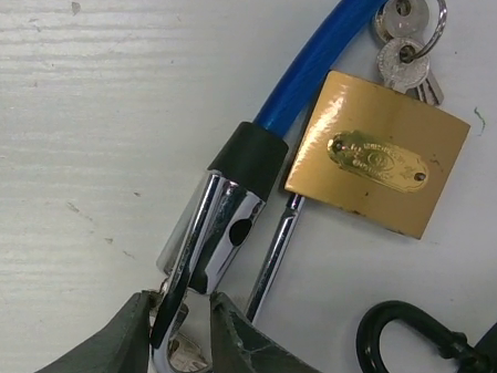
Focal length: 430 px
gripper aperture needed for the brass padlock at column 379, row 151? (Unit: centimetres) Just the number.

5.5

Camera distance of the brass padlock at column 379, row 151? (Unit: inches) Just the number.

5.9

